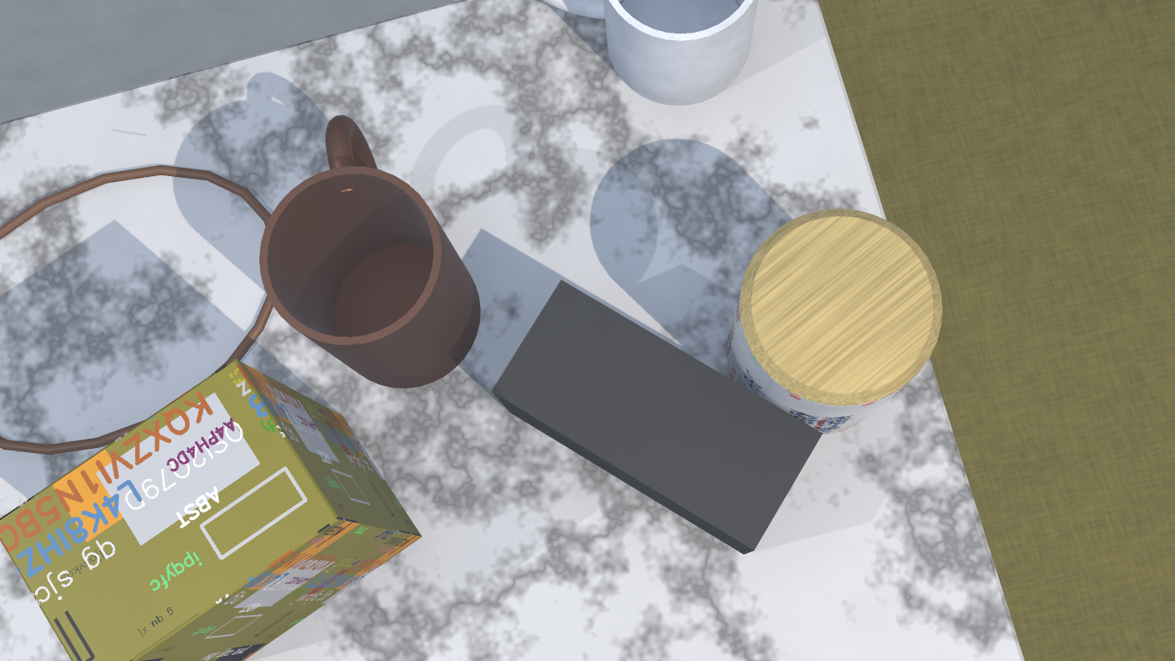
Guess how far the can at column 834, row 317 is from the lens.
19.9 in

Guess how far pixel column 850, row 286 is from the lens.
19.9 in

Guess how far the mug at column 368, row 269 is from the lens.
24.7 in

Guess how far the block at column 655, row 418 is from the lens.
21.4 in

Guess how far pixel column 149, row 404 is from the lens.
24.6 in

